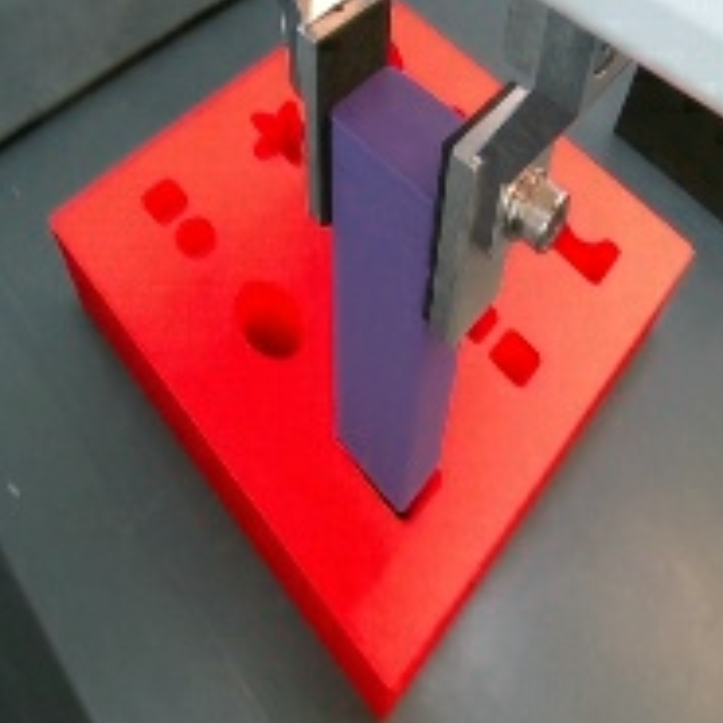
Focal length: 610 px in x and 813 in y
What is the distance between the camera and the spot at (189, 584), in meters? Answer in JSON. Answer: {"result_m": 0.275}
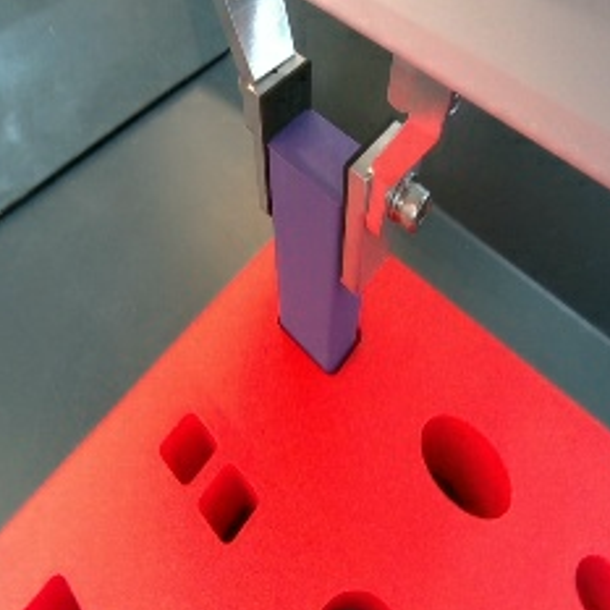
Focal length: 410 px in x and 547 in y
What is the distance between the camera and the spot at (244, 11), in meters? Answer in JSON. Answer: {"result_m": 0.117}
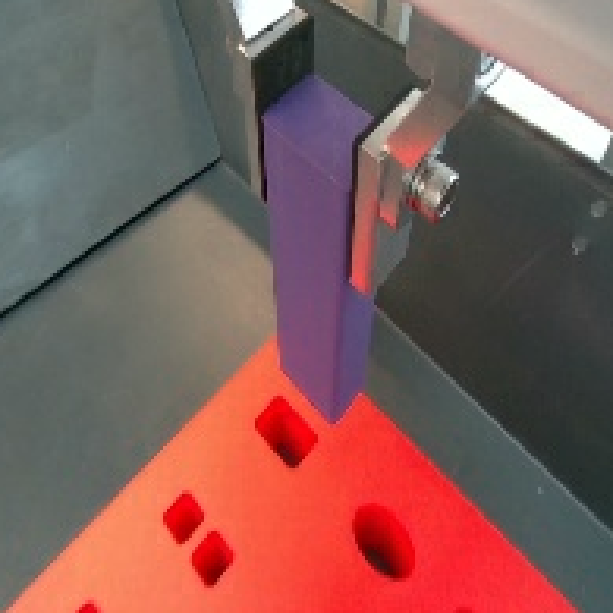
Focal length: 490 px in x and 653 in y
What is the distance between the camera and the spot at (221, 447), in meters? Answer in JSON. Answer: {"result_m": 0.295}
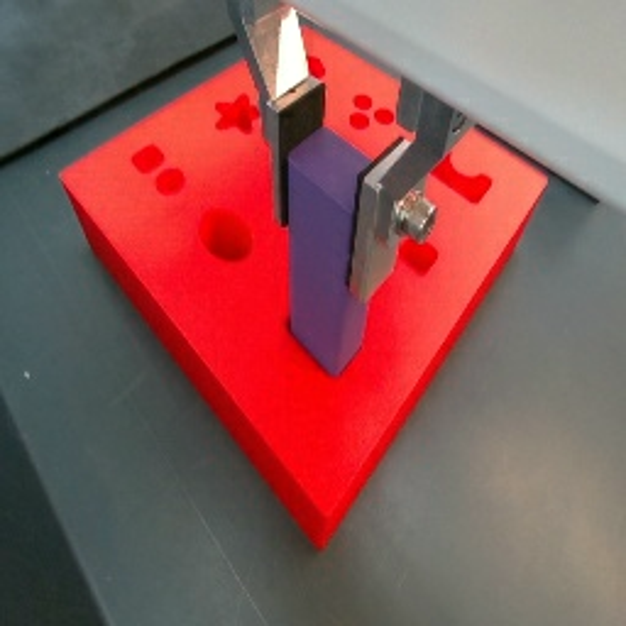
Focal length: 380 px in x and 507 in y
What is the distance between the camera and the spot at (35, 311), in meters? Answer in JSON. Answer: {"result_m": 0.254}
